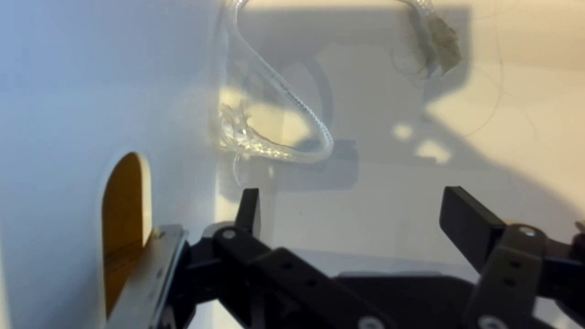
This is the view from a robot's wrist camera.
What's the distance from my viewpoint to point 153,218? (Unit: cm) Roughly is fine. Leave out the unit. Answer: 13
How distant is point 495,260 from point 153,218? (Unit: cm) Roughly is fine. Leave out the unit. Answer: 12
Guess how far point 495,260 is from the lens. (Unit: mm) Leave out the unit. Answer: 97
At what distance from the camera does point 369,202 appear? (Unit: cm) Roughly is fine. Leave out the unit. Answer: 23
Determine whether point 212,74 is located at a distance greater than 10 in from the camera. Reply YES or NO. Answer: NO.
